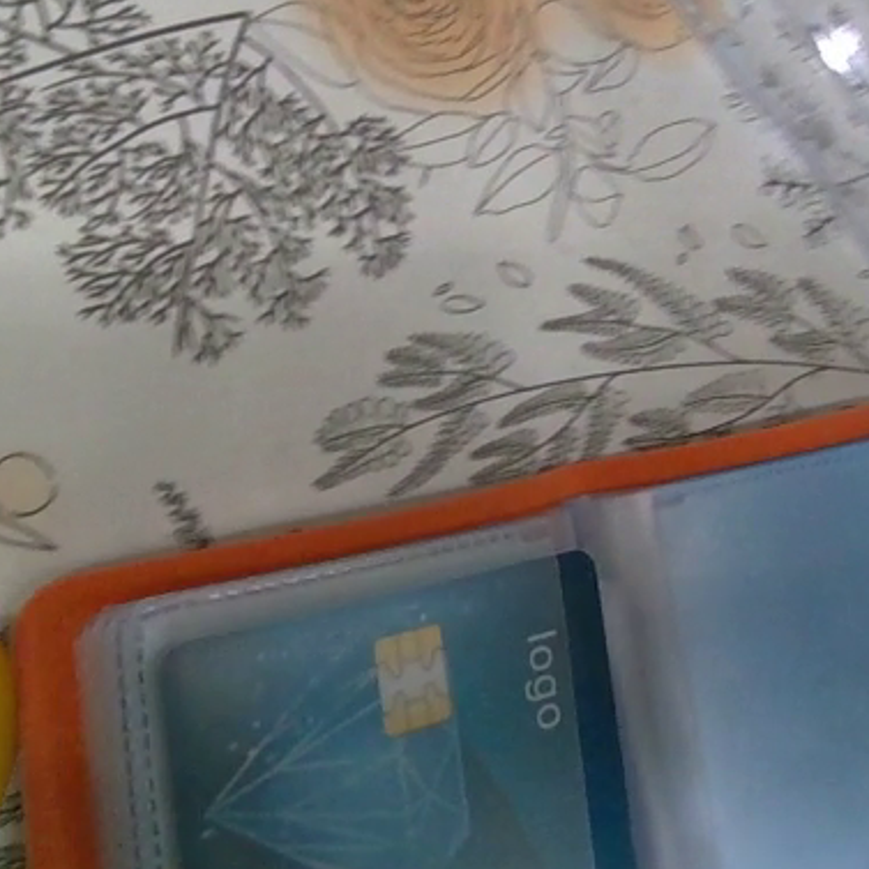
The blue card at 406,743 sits 1.5 centimeters from the gripper's fingertips.
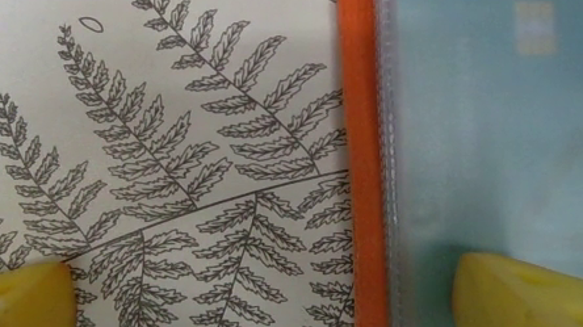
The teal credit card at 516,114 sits 5.6 centimeters from the gripper's fingertips.
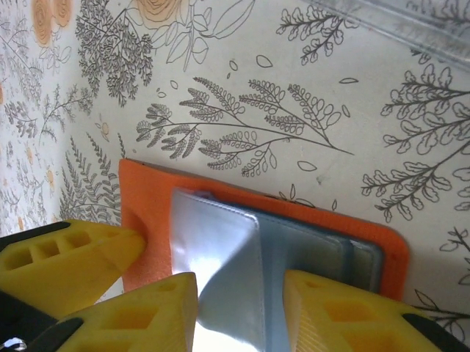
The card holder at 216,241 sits 2.5 centimeters from the gripper's fingertips.
